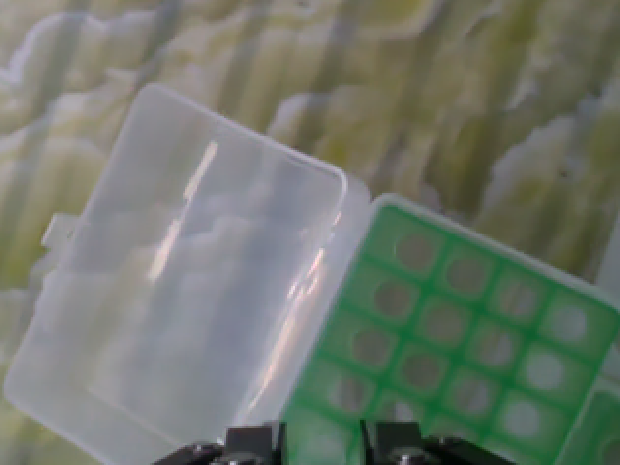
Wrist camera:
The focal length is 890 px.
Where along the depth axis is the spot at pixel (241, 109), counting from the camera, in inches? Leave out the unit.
16.0
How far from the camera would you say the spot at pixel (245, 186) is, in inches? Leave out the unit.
16.1
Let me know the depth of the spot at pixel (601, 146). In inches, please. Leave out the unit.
15.8
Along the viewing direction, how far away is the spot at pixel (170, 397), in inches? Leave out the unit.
16.3
